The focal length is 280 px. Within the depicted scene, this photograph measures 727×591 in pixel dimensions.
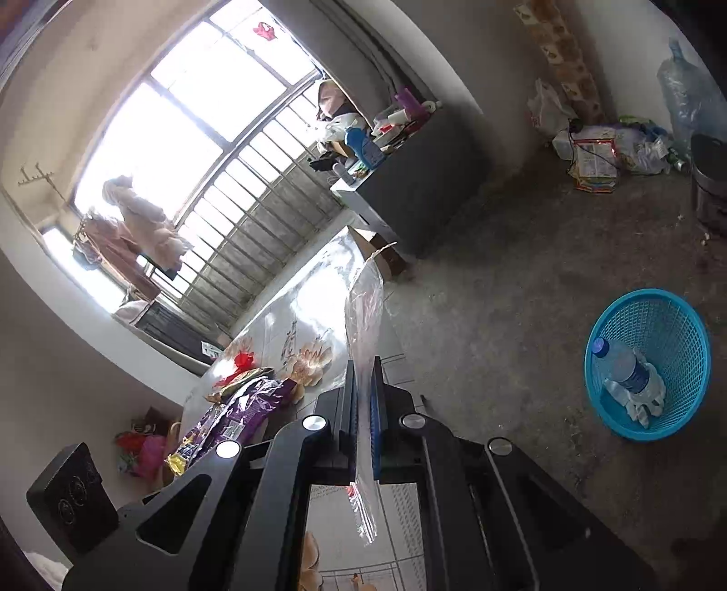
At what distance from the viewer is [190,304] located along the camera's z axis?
256.0 cm

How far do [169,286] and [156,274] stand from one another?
0.652 ft

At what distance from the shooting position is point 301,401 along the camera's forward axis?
1.098ft

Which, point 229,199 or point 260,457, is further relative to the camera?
point 229,199

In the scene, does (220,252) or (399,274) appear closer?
(399,274)

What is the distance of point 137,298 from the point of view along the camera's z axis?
2.168 metres

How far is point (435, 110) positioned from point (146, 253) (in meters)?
2.072

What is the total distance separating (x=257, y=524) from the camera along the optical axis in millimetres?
41

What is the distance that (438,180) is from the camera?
42.71 inches

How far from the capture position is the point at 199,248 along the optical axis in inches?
90.63

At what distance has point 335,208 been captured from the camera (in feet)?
8.091

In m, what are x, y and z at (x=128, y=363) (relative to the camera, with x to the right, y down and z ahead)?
(-1.306, 0.344, 1.135)

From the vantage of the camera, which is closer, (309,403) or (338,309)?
(309,403)

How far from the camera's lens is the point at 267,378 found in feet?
1.394

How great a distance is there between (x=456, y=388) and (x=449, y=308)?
293 millimetres

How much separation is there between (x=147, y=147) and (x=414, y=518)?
3.094 m

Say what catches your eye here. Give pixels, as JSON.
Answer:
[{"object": "water bottle", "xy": [623, 363]}, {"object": "thin clear bag", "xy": [363, 301]}, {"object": "blue mesh basket", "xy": [649, 363]}, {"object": "large water jug", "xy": [686, 92]}]

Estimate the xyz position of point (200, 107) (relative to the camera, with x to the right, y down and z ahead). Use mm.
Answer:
(-1483, -1785, 1797)
